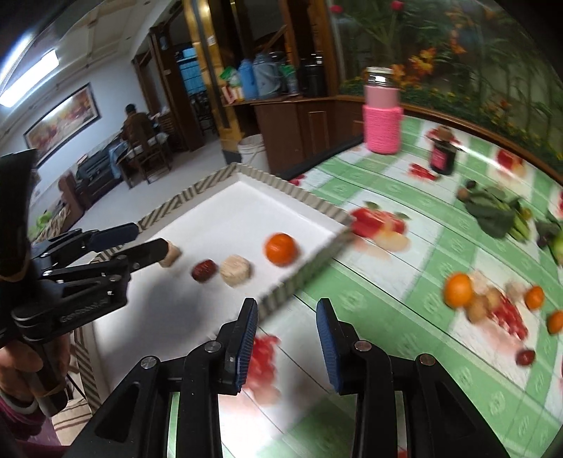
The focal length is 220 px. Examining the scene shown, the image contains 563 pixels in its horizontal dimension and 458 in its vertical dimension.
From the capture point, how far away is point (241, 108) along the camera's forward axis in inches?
64.57

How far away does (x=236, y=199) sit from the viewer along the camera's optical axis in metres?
0.316

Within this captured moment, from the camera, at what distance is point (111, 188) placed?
303.4 centimetres

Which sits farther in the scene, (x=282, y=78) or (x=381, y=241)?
(x=282, y=78)

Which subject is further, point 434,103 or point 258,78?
point 258,78

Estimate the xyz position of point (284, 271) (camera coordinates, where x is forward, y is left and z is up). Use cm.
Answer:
(21.9, -0.1, -2.1)

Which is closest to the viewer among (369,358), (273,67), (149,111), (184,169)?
(369,358)

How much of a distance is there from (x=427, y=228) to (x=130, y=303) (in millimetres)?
387

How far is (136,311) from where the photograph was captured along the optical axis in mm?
206

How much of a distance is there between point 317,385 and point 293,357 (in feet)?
0.103

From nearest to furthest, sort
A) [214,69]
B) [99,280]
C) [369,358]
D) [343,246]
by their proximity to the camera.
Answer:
[369,358] → [99,280] → [343,246] → [214,69]

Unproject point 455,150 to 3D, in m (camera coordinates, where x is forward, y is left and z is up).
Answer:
(0.278, -0.322, 0.188)

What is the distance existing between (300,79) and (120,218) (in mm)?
2403

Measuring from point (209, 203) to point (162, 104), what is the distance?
4.797m

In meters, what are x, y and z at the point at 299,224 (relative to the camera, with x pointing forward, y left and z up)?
(0.262, -0.020, 0.032)

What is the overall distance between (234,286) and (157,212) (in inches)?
6.92

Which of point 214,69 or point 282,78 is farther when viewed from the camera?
point 214,69

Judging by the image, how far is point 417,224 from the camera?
242mm

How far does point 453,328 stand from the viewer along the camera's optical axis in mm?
147

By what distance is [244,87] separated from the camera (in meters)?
1.311

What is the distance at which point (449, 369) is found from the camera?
0.124 metres

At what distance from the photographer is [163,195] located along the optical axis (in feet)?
7.145

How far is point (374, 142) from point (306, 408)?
453 mm
